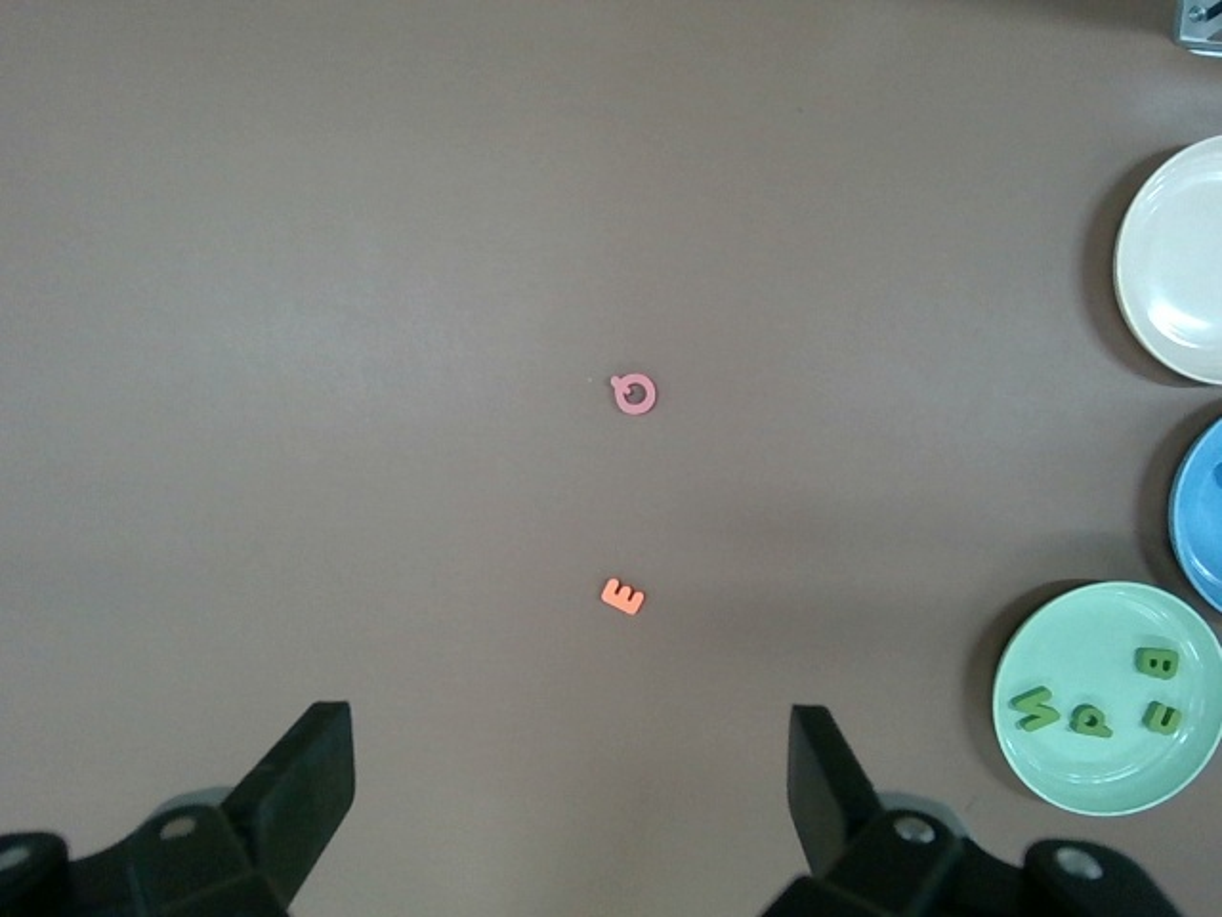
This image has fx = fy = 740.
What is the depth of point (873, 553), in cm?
62.1
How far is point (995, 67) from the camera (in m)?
0.599
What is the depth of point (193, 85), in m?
0.583
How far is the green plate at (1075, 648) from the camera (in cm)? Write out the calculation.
True size ≈ 19.7 cm
Opposite edges: (1107, 583), (1107, 814)
Size in the image = 814 - 583 = 231 px
Distance from the camera = focal length × true size / size in the image = 740 × 19.7 / 231 = 63.1 cm
